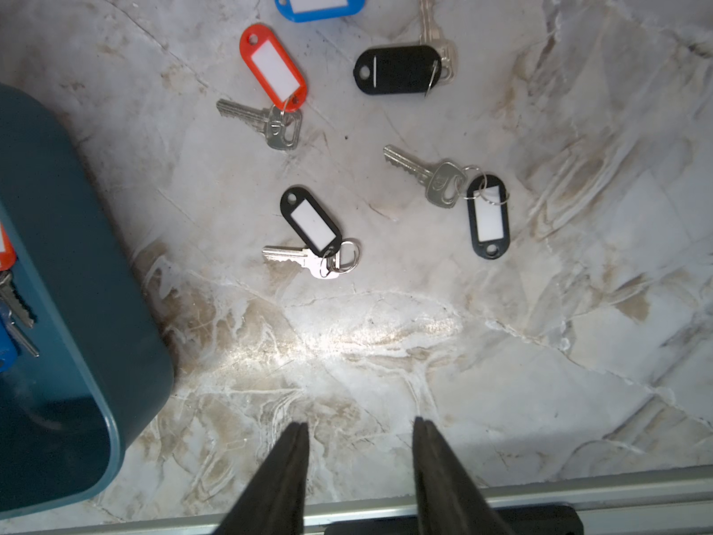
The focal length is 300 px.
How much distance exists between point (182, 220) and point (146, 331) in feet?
0.247

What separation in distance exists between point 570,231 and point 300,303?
0.177 metres

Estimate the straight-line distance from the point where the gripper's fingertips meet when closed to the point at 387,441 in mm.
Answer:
153

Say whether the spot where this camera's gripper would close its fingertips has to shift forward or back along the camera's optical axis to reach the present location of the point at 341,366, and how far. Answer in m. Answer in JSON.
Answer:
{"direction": "forward", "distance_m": 0.122}

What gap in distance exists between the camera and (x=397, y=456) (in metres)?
0.230

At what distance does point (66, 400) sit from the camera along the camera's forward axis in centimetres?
24.4

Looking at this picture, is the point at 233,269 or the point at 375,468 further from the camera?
the point at 375,468

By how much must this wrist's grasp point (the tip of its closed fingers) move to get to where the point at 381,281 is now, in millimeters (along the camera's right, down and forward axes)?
(14, -41, 104)

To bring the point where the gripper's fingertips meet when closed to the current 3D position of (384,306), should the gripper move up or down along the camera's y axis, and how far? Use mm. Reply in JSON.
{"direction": "up", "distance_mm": 26}

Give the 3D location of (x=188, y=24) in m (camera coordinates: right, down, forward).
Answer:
(-0.098, -0.132, 0.176)

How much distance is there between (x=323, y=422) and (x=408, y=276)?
4.90 inches

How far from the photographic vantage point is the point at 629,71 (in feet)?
0.521

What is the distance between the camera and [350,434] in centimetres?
23.0

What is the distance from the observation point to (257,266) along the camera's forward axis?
0.206m

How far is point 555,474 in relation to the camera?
22.0cm

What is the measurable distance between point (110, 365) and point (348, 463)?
0.568 feet

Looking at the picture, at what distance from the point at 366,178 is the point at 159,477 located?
28.8 cm

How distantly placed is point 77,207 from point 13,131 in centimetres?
4.1

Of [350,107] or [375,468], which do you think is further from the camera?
[375,468]

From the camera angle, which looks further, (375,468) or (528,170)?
(375,468)

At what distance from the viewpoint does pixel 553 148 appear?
0.171 m

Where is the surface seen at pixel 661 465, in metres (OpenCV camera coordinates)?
(0.218, 0.131, 0.209)

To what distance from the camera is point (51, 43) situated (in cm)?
18.6

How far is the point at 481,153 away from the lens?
0.176 m

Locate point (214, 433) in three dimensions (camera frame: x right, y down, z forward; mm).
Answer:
(-113, 123, 242)
